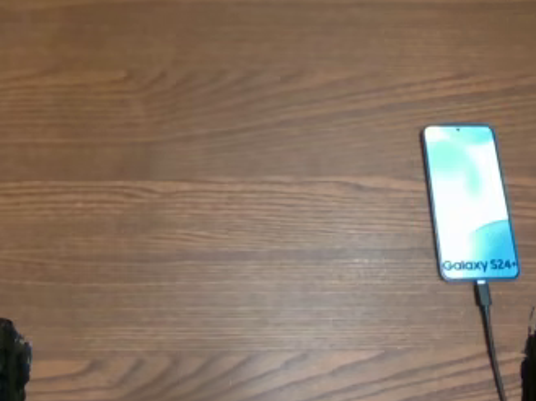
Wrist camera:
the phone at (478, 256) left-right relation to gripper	Right.
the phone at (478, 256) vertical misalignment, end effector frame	Down by 228 mm.
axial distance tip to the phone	339 mm.
